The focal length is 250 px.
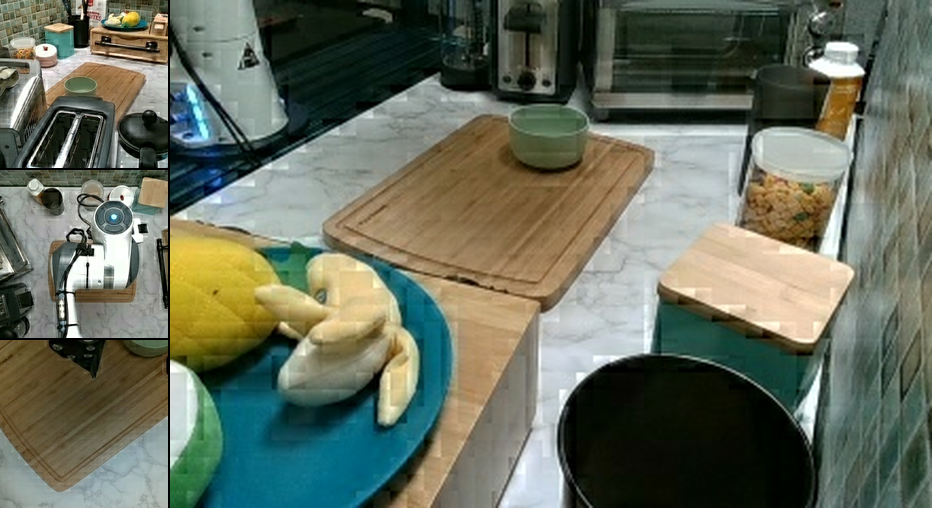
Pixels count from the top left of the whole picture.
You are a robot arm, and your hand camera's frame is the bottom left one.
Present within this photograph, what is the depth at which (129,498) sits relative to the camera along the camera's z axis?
440 mm

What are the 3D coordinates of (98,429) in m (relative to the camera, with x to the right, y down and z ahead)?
(0.025, 0.010, 0.444)

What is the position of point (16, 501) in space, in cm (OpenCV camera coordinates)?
(-12.0, 13.8, 45.4)

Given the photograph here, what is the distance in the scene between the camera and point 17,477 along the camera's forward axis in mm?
458

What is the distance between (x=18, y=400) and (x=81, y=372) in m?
0.125

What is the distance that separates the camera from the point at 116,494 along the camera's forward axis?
17.40 inches

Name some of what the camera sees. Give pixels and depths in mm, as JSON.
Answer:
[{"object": "cutting board", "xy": [70, 421], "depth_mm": 449}]

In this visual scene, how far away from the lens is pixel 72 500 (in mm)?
447

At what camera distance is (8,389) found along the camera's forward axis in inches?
18.16

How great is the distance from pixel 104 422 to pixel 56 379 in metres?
0.117

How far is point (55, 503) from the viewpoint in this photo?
0.449 metres

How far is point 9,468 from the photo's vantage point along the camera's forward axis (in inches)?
18.15

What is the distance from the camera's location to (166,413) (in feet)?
1.458

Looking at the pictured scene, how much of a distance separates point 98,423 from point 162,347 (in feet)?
0.531

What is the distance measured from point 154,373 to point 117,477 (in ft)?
0.638
